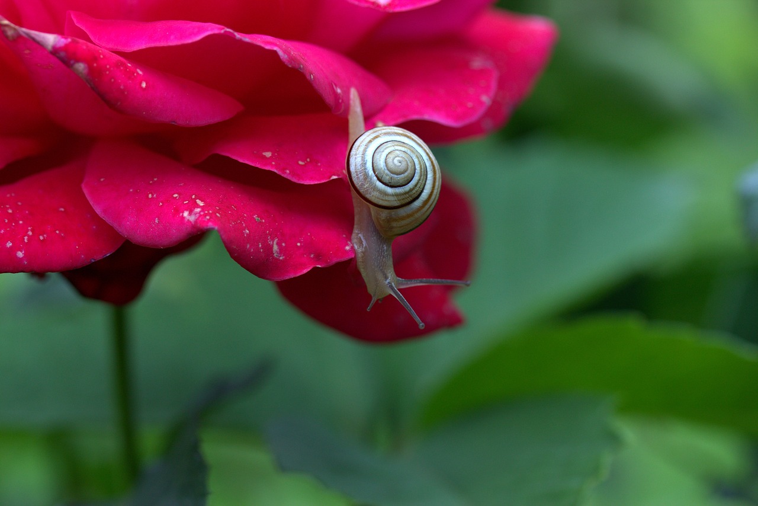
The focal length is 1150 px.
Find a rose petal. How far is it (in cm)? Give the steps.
Location: (289, 51)
Opposite edges: (71, 18), (387, 88)
Apparent span = √((387 − 71)² + (88 − 18)²) = 324 px
Real span ≈ 5.6 cm
Depth = focal length × real span ÷ apparent span = 1150 × 5.6 ÷ 324 = 19.9 cm
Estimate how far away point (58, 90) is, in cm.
20.1
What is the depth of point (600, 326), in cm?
28.9
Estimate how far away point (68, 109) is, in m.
0.20
